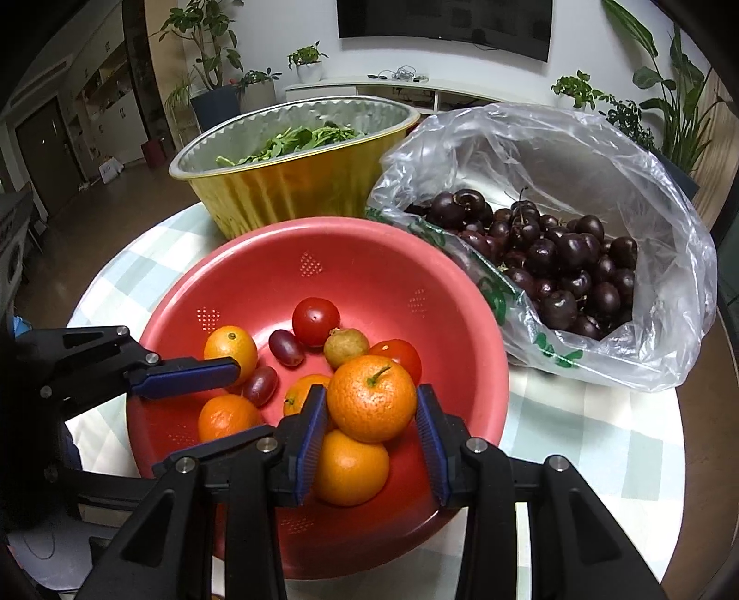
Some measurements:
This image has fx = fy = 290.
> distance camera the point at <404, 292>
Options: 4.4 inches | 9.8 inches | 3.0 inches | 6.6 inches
6.6 inches
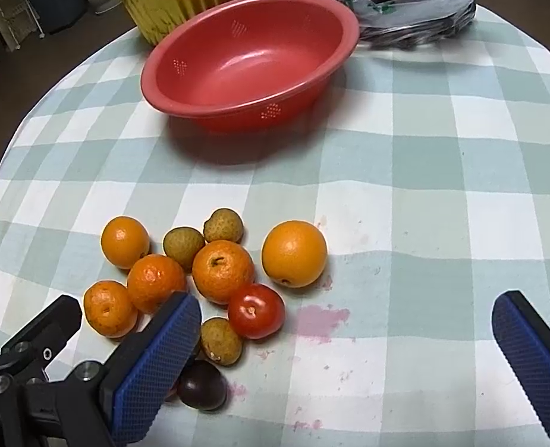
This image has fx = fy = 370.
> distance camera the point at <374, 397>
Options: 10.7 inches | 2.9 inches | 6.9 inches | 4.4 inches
6.9 inches
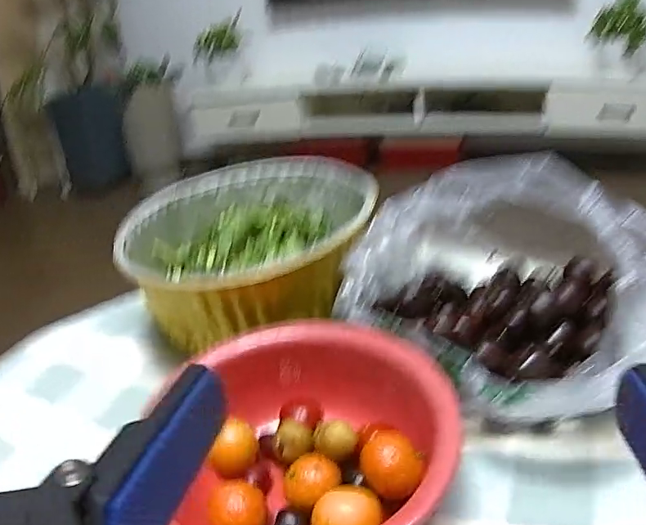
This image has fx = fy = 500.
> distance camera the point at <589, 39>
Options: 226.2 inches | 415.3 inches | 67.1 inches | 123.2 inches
67.1 inches
